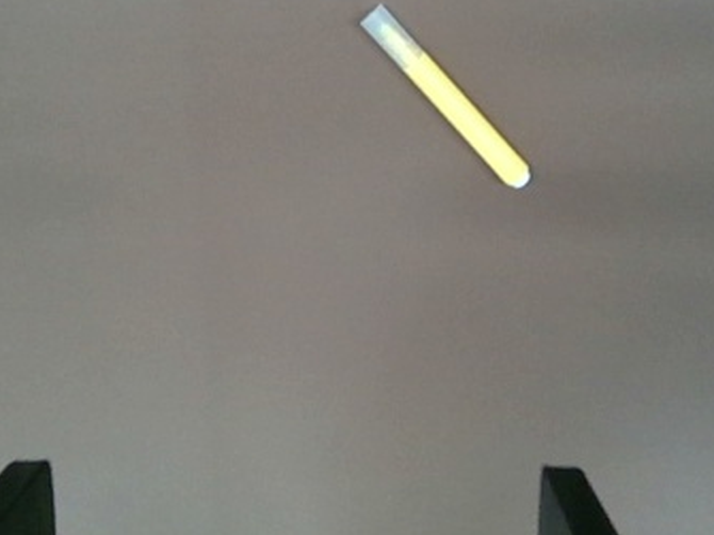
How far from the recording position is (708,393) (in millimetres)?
546

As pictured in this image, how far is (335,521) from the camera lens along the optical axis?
60.7cm

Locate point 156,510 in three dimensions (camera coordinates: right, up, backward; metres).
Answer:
(-0.143, -0.172, -0.607)

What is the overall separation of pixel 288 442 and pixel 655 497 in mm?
258

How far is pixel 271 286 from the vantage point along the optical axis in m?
0.516

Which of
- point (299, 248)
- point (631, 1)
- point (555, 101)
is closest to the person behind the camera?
point (631, 1)

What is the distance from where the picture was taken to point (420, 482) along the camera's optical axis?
0.588m

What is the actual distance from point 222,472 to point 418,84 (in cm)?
30.8

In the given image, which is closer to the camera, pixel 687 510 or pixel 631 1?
pixel 631 1

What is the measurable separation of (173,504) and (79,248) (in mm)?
207

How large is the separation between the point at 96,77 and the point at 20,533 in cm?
36.1

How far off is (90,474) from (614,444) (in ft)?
1.186

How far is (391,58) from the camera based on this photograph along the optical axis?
0.446m

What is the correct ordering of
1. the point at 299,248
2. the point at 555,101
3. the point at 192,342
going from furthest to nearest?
the point at 192,342, the point at 299,248, the point at 555,101

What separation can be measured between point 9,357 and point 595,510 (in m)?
0.491

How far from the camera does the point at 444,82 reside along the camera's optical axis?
17.56 inches

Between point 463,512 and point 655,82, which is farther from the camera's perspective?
point 463,512

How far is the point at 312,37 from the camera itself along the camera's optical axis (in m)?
0.441

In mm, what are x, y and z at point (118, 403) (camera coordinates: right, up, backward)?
(-160, -90, -562)

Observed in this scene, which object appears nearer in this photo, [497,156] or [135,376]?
[497,156]

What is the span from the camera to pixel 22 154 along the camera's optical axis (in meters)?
0.479

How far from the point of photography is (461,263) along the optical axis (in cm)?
50.5

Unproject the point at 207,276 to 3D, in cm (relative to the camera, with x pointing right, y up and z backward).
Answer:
(-9.2, -0.4, -51.4)
